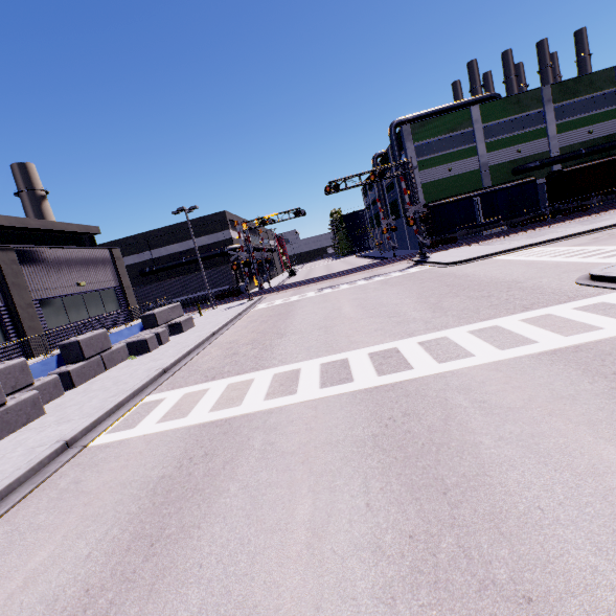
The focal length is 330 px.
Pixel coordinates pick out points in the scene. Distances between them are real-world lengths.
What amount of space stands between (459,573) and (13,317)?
1796 cm

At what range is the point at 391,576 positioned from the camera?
3218 millimetres

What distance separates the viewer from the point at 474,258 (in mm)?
23056

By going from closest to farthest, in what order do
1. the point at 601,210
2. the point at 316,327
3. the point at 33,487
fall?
1. the point at 33,487
2. the point at 316,327
3. the point at 601,210

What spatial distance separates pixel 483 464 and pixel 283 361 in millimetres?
7219

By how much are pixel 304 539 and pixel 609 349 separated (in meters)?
6.63

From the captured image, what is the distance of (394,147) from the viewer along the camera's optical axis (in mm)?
40959

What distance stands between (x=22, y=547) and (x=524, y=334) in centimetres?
1048

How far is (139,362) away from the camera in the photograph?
15264mm

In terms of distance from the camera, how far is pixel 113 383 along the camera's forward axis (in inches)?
491

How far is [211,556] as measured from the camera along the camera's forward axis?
3.93 metres

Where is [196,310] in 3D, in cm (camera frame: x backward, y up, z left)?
(-3541, -22, 1196)

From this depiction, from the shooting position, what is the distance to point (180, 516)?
15.6 feet

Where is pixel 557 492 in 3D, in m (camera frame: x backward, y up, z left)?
(-3.71, -1.99, -2.70)

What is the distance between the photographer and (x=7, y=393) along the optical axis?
34.5 feet

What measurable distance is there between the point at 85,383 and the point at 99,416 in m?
5.80

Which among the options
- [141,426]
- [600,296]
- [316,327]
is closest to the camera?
[141,426]

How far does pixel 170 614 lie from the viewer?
11.0 ft

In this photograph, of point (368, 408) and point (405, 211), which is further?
point (405, 211)

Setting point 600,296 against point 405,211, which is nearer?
point 600,296

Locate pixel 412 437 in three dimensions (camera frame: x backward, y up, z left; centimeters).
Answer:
(-527, -202, -162)

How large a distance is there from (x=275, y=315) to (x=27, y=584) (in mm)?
17191

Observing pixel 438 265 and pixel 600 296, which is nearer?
pixel 600 296
